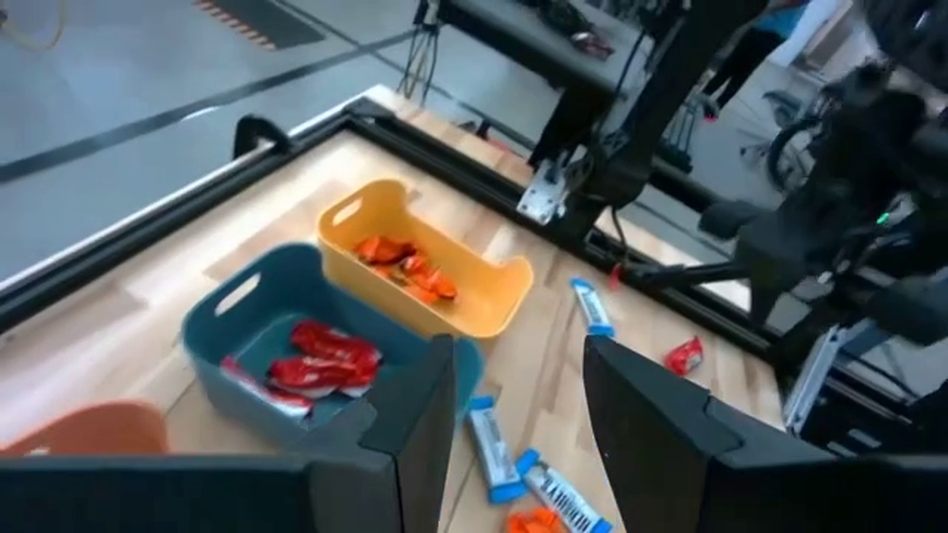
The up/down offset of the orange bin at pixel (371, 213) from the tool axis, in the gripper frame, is 6.5 centimetres down.
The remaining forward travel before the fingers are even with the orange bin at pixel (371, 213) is 41.9 centimetres.
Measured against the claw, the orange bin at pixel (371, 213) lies left.
